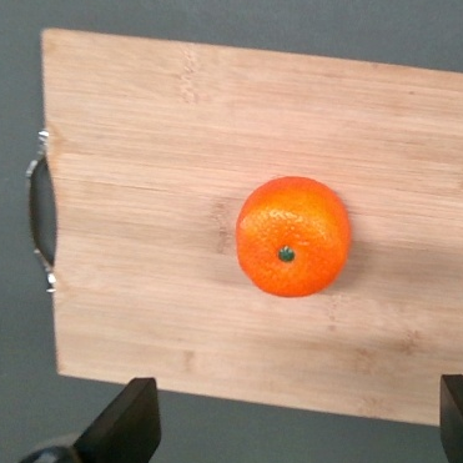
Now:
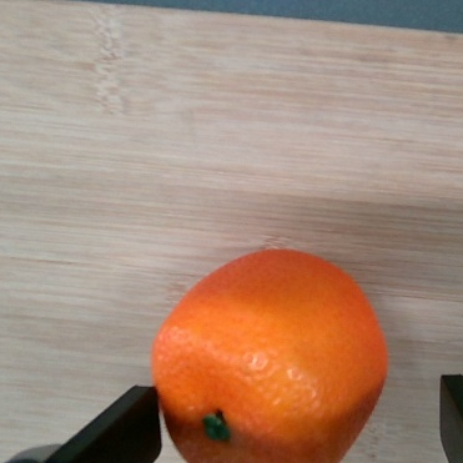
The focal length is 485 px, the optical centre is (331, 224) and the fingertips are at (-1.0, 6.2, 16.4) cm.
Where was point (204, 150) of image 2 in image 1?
[238, 124]
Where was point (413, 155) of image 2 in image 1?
[355, 129]
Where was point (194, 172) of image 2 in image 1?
[232, 137]
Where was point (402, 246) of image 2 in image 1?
[349, 182]
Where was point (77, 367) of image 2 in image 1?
[154, 256]
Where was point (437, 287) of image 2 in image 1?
[370, 207]
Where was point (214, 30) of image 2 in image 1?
[247, 58]
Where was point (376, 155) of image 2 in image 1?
[334, 129]
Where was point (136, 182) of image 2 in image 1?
[199, 142]
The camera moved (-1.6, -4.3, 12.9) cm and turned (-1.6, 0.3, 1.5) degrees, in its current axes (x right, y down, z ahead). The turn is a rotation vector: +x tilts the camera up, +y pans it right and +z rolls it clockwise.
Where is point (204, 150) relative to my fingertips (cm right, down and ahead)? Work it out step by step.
Match in image 1: (238, 124)
Lens distortion: small
Without the rotation = (238, 124) rotated by (1.6, -0.3, -1.5) degrees = (232, 112)
Disparity in y = 112 - 150 = -38 px
Pixels from centre = 112 - 224 = -112 px
Depth = (focal length * move down - pixels from centre * move ahead) / disparity = (485 * (-4.3) - (-112) * 12.9) / (-38) = (-2085.5 - (-1444.8)) / (-38) = -640.7 / (-38) = 16.9 cm
Right of the camera = (x - centre x) * depth / focal length = (204 - 331) * 16.9 / 485 = -4.4 cm
Down from the camera = (y - centre y) * depth / focal length = (150 - 224) * 16.9 / 485 = -2.6 cm
From the fingertips = (right, down, depth) - fingertips = (-4.4, -2.6, 16.9) - (-1.0, 6.2, 16.4) = (-3.4, -8.8, 0.5) cm
If I closed now, would that point be between the fingertips? no
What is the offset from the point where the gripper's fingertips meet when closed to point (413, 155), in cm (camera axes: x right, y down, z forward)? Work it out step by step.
Match in image 1: (355, 129)
Lens distortion: small
Without the rotation = (355, 129) rotated by (1.6, -0.3, -1.5) degrees = (350, 114)
Disparity in x = 350 - 413 = -63 px
Pixels from centre = 350 - 331 = 19 px
Depth = (focal length * move right - pixels from centre * move ahead) / disparity = (485 * (-1.6) - 19 * 12.9) / (-63) = (-776 - 245.1) / (-63) = -1021.1 / (-63) = 16.2 cm
Right of the camera = (x - centre x) * depth / focal length = (413 - 331) * 16.2 / 485 = 2.7 cm
Down from the camera = (y - centre y) * depth / focal length = (155 - 224) * 16.2 / 485 = -2.3 cm
From the fingertips = (right, down, depth) - fingertips = (2.7, -2.3, 16.2) - (-1.0, 6.2, 16.4) = (3.7, -8.5, -0.2) cm
If I closed now, would that point be between the fingertips? no
